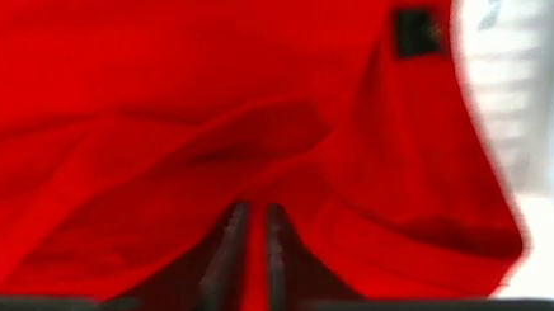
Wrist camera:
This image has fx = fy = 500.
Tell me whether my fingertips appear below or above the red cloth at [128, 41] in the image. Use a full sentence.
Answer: In the image, the fingertips are below the red cloth at [128, 41].
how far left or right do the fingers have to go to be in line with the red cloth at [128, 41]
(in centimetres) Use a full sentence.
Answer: The lateral offset of the red cloth at [128, 41] from the gripper fingertips is 4.3 centimetres left.
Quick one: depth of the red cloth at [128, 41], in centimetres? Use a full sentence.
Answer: The range from the camera to the red cloth at [128, 41] is 16.2 centimetres.
